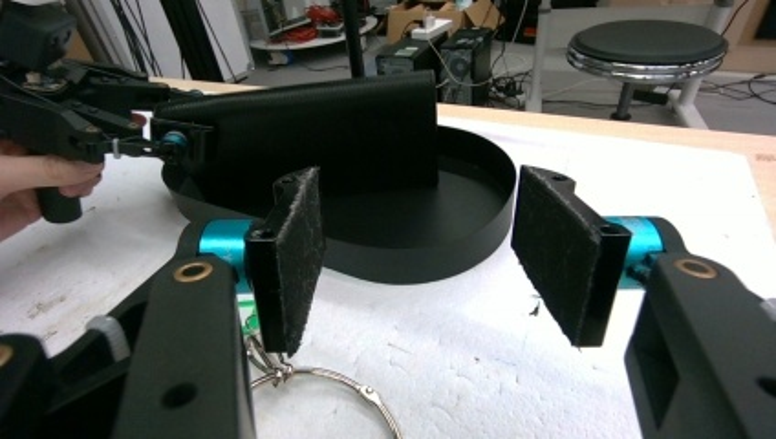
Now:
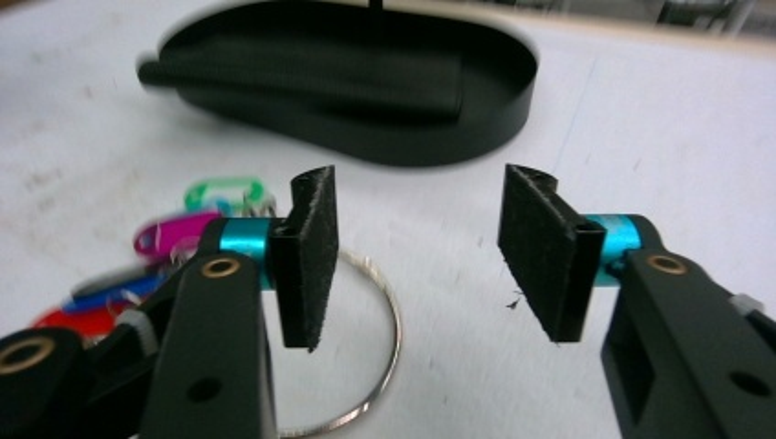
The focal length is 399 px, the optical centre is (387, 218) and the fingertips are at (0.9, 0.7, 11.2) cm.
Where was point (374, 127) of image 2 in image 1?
[364, 249]
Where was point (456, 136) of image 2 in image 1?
[441, 251]
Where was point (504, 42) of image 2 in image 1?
[485, 149]
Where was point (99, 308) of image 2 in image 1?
out of view
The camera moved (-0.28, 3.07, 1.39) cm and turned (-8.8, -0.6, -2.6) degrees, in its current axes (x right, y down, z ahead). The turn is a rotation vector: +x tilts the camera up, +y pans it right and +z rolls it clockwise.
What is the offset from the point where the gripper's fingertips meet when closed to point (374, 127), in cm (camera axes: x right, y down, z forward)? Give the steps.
In image 1: (364, 249)
Lens distortion: small
With the camera's turn undone = (364, 249) rotated by (8.8, 0.6, 2.6) degrees = (368, 187)
Parallax in y = 187 - 127 = 60 px
Pixels from centre = 187 - 218 = -31 px
Depth = (focal length * move down - pixels from centre * move ahead) / parallax = (399 * 3.07 - (-31) * 1.39) / 60 = (1224.93 - (-43.09)) / 60 = 1268.02 / 60 = 21.1 cm
Right of the camera = (x - centre x) * depth / focal length = (374 - 387) * 21.1 / 399 = -0.7 cm
Down from the camera = (y - centre y) * depth / focal length = (127 - 218) * 21.1 / 399 = -4.8 cm
From the fingertips = (right, down, depth) - fingertips = (-0.7, -4.8, 21.1) - (0.9, 0.7, 11.2) = (-1.6, -5.5, 9.9) cm
Is that point where the fingertips would close? no
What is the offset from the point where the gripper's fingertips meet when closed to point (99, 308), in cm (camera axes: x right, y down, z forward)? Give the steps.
In image 1: out of view, so can't triangulate
Depth by eye ≈ 16.9 cm
Right of the camera = (x - centre x) * depth / focal length = (99 - 387) * 16.9 / 399 = -12.2 cm
Down from the camera = (y - centre y) * depth / focal length = (308 - 218) * 16.9 / 399 = 3.8 cm
From the fingertips = (right, down, depth) - fingertips = (-12.2, 3.8, 16.9) - (0.9, 0.7, 11.2) = (-13.1, 3.1, 5.7) cm
Is that point where the fingertips would close? no
